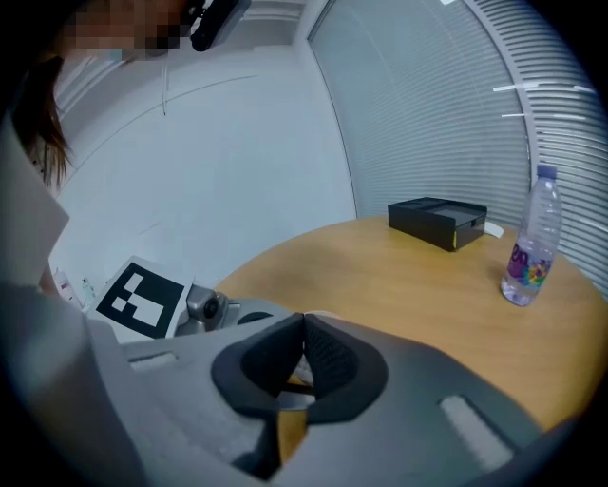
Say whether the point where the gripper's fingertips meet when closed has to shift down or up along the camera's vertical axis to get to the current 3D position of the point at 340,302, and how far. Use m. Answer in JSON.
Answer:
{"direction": "down", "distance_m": 0.052}

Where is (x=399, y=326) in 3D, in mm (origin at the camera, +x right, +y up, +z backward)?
(129, -116, -157)

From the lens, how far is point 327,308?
22.5cm

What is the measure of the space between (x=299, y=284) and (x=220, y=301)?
195 millimetres

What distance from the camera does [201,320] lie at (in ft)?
0.309

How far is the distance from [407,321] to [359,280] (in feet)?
0.400

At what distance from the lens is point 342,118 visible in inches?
34.61

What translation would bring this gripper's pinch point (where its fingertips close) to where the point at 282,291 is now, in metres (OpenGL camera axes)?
(-0.040, -0.055, -0.189)

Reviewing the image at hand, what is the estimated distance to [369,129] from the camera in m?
0.731

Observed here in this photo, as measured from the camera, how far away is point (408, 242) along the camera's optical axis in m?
0.350

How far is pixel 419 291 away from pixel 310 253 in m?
0.306

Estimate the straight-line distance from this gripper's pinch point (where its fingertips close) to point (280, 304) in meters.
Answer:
0.170

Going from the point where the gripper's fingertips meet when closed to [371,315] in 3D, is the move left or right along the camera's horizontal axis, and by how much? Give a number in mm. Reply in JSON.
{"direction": "right", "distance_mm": 107}

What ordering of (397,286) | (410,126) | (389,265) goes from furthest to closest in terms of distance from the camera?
(410,126), (389,265), (397,286)

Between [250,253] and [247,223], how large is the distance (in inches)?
10.06

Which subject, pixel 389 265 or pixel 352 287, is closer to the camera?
pixel 352 287

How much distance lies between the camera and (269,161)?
1.048 meters

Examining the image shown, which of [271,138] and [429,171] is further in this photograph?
[271,138]

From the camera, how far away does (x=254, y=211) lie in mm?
1102

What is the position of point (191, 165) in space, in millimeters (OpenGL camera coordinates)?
(-912, 607, -898)

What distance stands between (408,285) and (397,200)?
0.737 meters

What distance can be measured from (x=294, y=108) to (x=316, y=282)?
1.429 m

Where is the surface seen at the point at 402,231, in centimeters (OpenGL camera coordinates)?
(32.1, 3.2, -41.8)

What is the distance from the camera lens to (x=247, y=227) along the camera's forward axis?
1.112m

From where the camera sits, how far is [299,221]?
121.4cm

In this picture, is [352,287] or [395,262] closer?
[352,287]

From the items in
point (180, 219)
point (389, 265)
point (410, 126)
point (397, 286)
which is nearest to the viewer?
point (397, 286)
